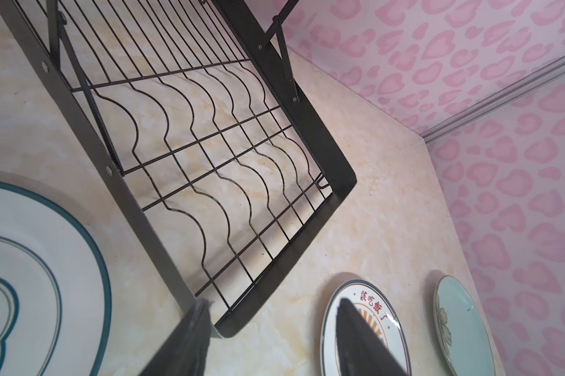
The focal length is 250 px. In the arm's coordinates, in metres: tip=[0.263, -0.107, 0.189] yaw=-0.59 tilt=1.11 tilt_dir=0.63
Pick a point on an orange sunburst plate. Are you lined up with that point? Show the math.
Orange sunburst plate: at (374, 297)
Where the gripper would land, going straight down: (154, 323)
Error right in the picture ~ 0.311 m
Error up in the picture ~ 0.032 m
Picture right, in the arm's axes = (cos(yaw), sin(yaw)) = (cos(-0.59), sin(-0.59)) = (0.831, -0.556)
Picture up, in the arm's axes = (-sin(yaw), cos(yaw)) = (0.556, 0.831)
Move = error right * picture right + error up * picture up = 0.311 * (0.831, -0.556) + 0.032 * (0.556, 0.831) = (0.276, -0.146) m
Goal = tip + move = (0.263, -0.107) + (0.276, -0.146) = (0.539, -0.253) m
Distance to move = sqrt(0.276**2 + (-0.146)**2) = 0.312 m
Lined up (within 0.02 m)? 0.312 >= 0.02, so no
